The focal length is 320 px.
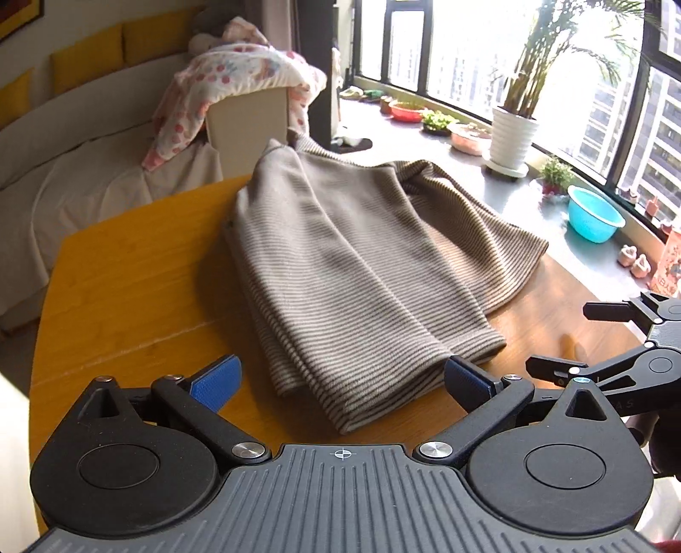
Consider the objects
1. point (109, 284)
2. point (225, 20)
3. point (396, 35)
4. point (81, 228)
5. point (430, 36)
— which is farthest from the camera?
point (396, 35)

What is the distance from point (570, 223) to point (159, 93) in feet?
7.07

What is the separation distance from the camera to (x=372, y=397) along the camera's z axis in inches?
7.11

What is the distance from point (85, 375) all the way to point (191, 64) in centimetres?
80.8

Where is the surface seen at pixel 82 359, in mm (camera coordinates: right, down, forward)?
(-236, 70, 213)

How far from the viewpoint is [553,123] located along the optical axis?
1.60 metres

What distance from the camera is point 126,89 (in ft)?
3.14

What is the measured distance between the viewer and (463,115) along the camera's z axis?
222.6 centimetres

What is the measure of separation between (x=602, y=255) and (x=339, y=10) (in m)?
3.80

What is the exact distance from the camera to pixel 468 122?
2.21 metres

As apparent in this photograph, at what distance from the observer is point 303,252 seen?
0.28m

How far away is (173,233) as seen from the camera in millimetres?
348

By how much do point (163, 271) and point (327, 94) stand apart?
4.338 ft

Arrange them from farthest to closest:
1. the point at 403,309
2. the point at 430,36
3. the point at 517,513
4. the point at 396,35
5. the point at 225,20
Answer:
the point at 396,35, the point at 430,36, the point at 225,20, the point at 403,309, the point at 517,513

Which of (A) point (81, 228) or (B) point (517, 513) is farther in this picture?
(A) point (81, 228)

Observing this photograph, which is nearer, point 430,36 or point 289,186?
point 289,186

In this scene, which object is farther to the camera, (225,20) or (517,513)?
(225,20)

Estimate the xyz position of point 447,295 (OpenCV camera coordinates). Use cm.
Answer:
(9.0, 1.1, 26.3)

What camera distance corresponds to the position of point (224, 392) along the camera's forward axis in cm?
12.1

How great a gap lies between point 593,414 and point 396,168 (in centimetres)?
37.9

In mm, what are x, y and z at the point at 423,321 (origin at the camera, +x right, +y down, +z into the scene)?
(64, 31, 245)

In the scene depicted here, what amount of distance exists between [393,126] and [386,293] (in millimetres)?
2553

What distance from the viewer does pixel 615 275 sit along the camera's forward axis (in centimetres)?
114.5
